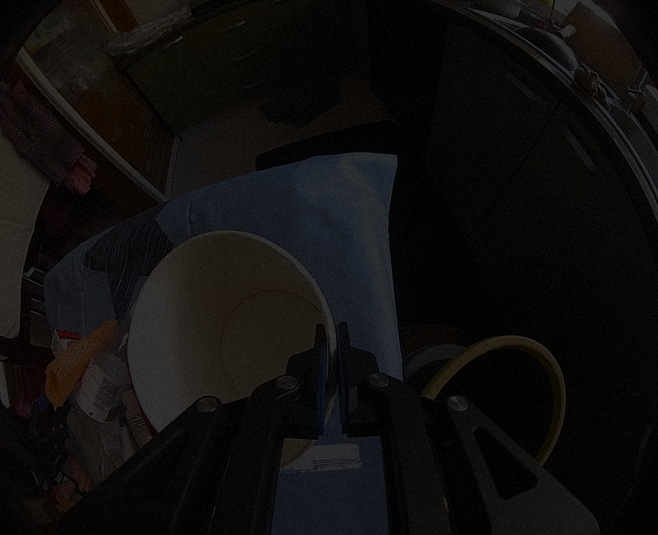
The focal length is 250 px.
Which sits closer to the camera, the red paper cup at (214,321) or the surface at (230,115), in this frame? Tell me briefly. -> The red paper cup at (214,321) is the nearer one.
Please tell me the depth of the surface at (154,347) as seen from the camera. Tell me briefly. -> Depth: 5.2 inches.
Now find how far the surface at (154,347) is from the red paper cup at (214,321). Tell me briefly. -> It's about 2.1 inches.
